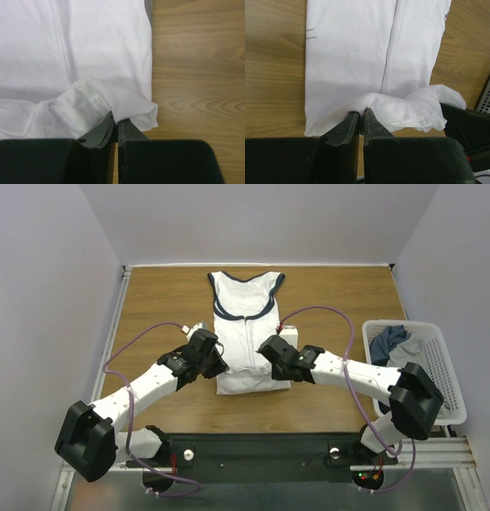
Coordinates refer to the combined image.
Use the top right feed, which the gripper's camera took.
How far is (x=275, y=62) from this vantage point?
0.574ft

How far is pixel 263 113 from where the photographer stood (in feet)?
0.610

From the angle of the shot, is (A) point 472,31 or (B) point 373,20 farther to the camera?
(A) point 472,31

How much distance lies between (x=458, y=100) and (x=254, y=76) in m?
0.277

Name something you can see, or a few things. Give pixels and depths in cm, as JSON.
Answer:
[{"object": "hem", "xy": [371, 101], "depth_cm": 14.5}]

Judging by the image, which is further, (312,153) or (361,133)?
(361,133)

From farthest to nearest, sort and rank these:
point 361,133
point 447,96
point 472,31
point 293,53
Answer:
point 472,31, point 447,96, point 293,53, point 361,133

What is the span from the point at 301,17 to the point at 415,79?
0.216 metres

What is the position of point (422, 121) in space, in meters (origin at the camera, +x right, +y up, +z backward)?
(0.069, -0.036, -0.194)

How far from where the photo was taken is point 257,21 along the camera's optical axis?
15.6cm

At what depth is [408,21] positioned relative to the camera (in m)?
0.245

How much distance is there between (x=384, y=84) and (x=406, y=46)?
0.250ft

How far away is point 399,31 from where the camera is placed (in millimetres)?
241

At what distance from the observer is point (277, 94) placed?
18.7cm

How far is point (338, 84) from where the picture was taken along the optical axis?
0.721ft

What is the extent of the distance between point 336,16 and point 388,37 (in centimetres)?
8.6

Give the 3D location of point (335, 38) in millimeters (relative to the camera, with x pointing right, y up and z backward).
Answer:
(-44, 74, -199)

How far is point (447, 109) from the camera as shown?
23.1 centimetres
